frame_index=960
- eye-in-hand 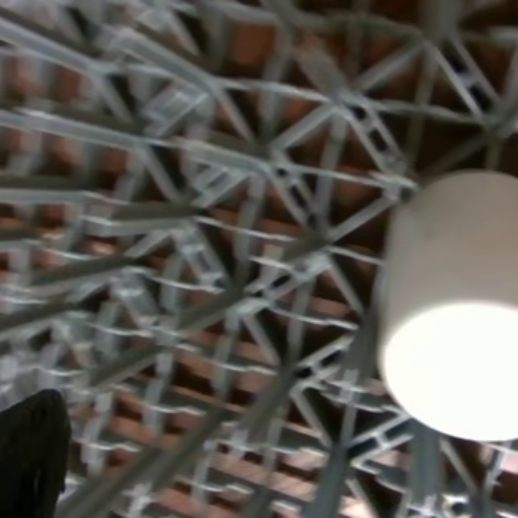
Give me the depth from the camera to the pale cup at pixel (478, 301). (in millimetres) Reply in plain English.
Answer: Looks like 144 mm.
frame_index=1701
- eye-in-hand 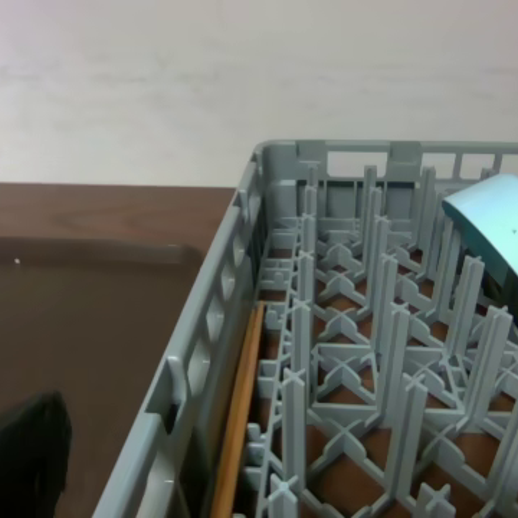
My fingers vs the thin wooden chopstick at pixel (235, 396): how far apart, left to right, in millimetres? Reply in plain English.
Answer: 35 mm to the left or so.
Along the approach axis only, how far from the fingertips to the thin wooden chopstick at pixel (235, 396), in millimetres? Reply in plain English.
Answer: 153 mm more.
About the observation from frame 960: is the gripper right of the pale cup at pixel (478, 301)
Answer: nope
